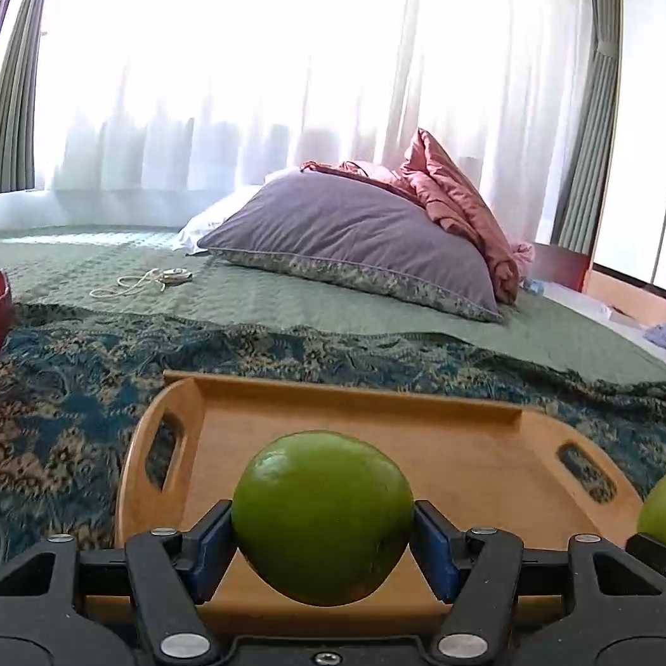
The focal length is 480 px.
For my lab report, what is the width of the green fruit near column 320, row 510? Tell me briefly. Around 5.0 cm, I'd say.
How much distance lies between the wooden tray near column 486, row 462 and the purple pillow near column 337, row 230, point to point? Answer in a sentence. They're about 72.6 cm apart.
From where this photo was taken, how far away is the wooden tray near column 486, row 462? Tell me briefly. About 37.5 cm from the camera.
